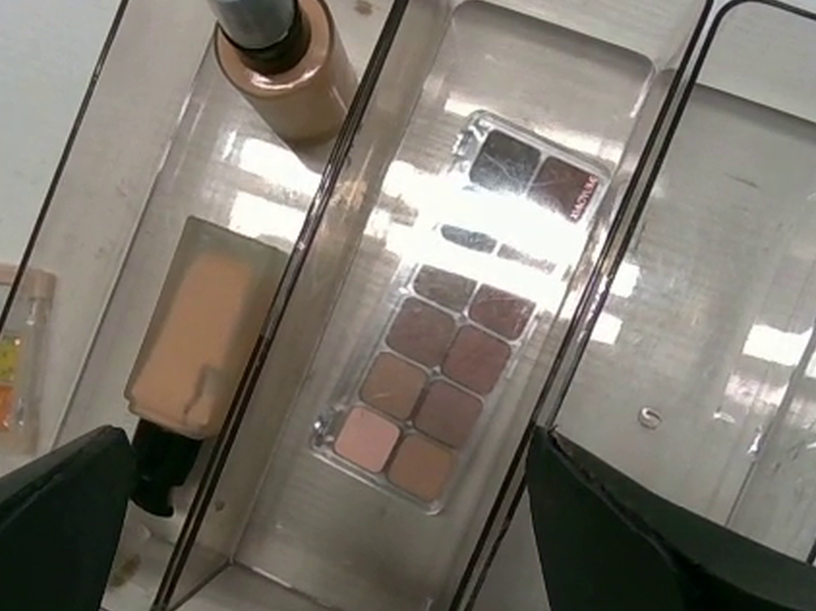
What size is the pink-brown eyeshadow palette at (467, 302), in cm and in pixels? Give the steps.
Physical size ≈ 13.4 cm
Edges: (377, 484), (548, 142)
Size in the image = √((548 − 377)² + (484 − 142)²) = 382 px
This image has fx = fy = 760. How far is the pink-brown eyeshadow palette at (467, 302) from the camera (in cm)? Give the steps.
Distance = focal length × physical size / size in the image = 760 × 13.4 / 382 = 26.7 cm
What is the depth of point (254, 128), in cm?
27.7
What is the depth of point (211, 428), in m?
0.250
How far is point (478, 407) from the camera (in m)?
0.266
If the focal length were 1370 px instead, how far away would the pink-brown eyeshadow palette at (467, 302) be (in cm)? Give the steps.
Distance = focal length × physical size / size in the image = 1370 × 13.4 / 382 = 48.1 cm
